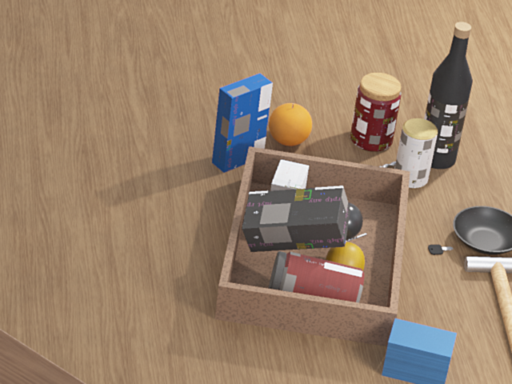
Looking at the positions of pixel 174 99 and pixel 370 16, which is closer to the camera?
pixel 174 99

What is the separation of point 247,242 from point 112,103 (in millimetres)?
546

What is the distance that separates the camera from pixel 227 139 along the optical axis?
320.7 centimetres

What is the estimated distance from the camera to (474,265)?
3082mm

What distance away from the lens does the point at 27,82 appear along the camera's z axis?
11.242ft

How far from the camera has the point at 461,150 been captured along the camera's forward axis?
3.389 m

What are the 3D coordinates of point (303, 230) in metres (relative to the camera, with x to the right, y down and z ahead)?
(0.081, 0.065, 2.952)

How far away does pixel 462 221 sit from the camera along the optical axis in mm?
3184

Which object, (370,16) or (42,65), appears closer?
(42,65)

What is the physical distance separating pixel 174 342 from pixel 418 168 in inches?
25.19

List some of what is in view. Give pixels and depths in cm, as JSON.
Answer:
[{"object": "block", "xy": [418, 353], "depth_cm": 281.6}]

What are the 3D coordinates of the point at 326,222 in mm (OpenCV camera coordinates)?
(120, 51, 2933)

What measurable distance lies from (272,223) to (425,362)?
36.1cm

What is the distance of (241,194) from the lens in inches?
121.53

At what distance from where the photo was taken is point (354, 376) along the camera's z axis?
2857 mm

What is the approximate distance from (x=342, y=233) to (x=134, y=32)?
2.824ft

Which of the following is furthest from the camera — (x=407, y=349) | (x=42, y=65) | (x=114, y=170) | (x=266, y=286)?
(x=42, y=65)

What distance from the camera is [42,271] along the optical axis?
2.986 m
